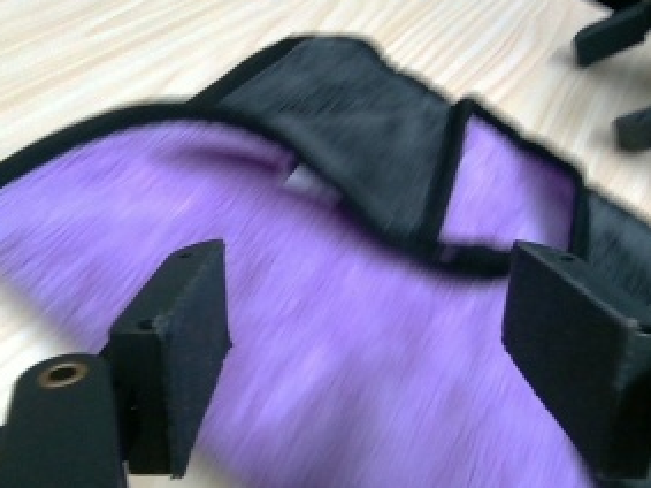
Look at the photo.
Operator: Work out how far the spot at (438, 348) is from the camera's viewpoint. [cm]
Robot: 16.5 cm.
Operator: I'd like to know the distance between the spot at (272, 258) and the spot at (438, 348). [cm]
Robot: It comes to 6.3 cm.
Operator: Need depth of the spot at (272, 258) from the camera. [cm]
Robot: About 17.2 cm.
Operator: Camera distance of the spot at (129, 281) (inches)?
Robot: 6.0 in.
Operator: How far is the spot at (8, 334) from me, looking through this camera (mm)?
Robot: Depth: 149 mm.
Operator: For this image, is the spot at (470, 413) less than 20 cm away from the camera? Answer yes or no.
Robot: Yes
